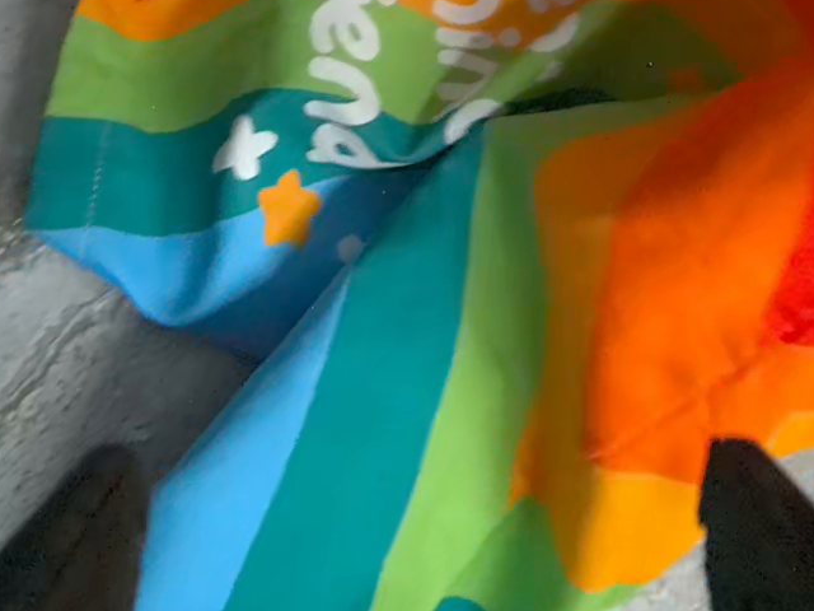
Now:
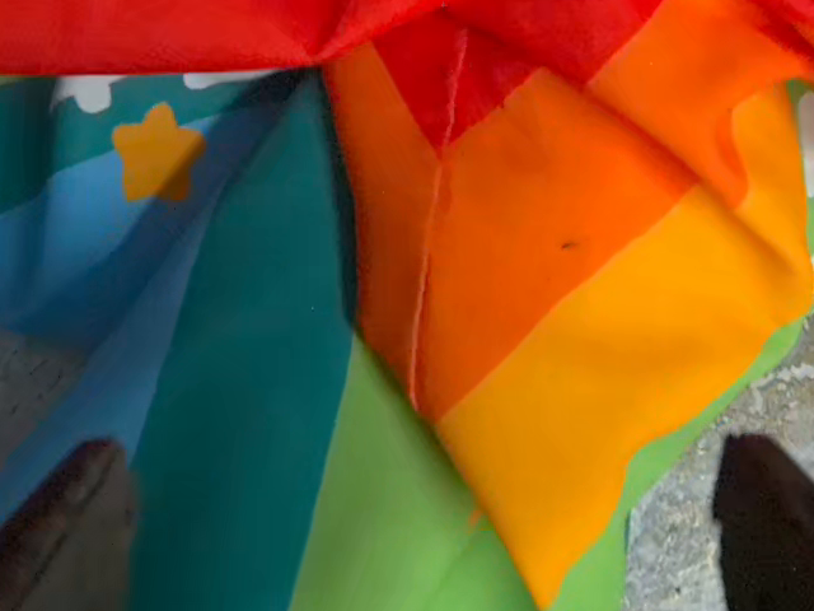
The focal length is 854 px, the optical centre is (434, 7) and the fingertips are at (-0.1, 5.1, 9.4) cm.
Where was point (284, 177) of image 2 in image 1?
[413, 243]
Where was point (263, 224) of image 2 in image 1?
[395, 279]
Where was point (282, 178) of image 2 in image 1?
[412, 244]
